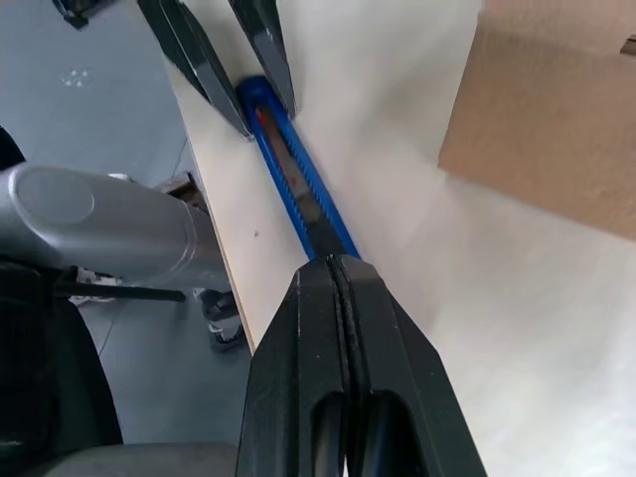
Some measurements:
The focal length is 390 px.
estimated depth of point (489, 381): 106 millimetres
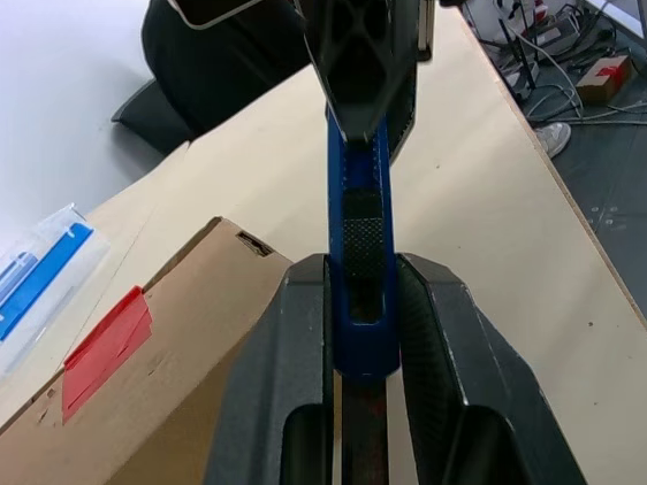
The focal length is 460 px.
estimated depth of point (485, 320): 71 millimetres
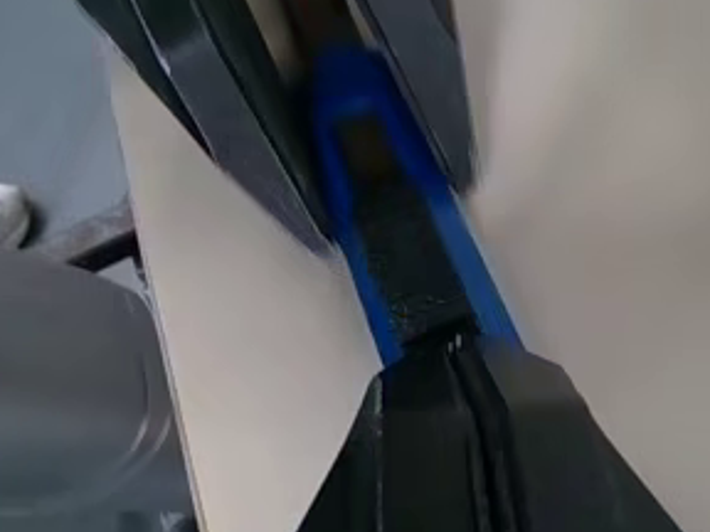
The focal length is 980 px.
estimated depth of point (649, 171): 116 millimetres
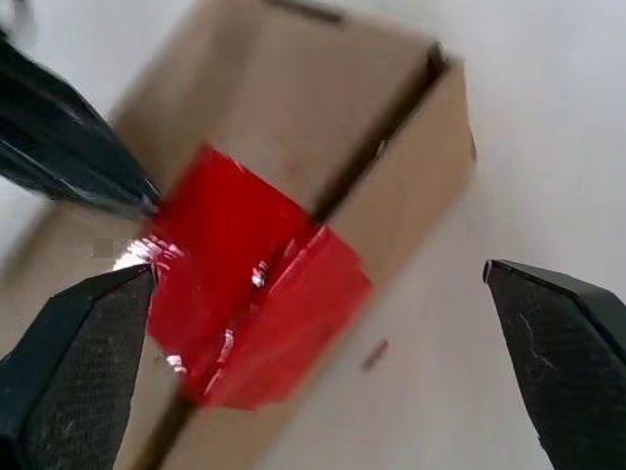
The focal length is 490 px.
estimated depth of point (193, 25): 159 millimetres
